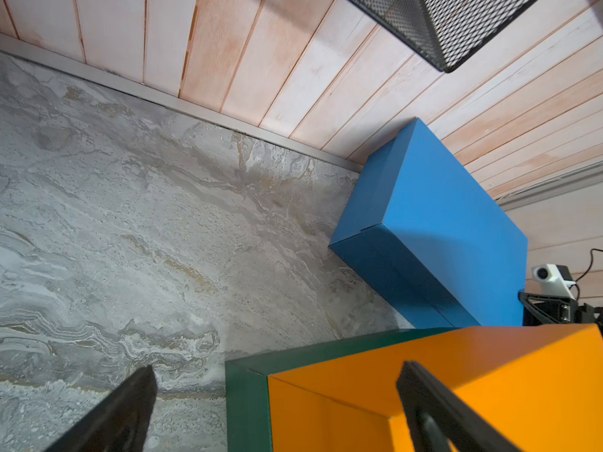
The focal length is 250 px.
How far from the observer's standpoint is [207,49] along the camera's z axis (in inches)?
12.43

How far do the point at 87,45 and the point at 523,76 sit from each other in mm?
616

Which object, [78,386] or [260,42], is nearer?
[78,386]

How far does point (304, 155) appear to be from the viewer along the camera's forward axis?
464mm

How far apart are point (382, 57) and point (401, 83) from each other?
2.46 inches

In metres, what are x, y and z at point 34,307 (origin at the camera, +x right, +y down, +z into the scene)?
(-0.252, 0.072, 0.216)

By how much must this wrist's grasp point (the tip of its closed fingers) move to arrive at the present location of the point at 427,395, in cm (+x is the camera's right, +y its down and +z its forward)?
(4.7, -0.4, -1.4)

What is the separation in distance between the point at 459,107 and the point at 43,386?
0.658 m

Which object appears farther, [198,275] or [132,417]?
[198,275]

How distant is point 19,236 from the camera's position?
0.223 m

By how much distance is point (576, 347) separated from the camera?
242mm

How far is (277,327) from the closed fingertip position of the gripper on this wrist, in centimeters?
26.3

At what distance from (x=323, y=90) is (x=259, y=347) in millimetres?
362

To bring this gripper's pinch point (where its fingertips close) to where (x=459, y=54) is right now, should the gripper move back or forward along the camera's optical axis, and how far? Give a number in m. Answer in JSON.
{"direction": "forward", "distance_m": 0.108}

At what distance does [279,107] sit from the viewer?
1.366 feet

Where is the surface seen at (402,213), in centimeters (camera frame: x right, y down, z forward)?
(13.9, -1.7, 37.0)

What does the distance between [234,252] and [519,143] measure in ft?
2.080

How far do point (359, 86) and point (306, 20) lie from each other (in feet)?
0.433

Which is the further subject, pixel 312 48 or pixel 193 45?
pixel 312 48

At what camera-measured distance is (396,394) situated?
130mm

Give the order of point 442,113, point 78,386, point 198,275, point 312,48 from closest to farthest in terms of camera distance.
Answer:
point 78,386
point 198,275
point 312,48
point 442,113

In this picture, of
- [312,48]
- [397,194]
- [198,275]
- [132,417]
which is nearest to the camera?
[132,417]

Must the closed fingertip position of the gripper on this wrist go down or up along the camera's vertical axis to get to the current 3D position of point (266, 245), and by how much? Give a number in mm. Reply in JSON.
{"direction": "up", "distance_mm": 25}

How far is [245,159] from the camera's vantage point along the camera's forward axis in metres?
0.393

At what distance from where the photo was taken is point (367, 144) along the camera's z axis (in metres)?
0.529

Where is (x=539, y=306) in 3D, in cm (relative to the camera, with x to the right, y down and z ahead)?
(42.0, 13.5, 48.9)

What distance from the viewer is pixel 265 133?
434 mm
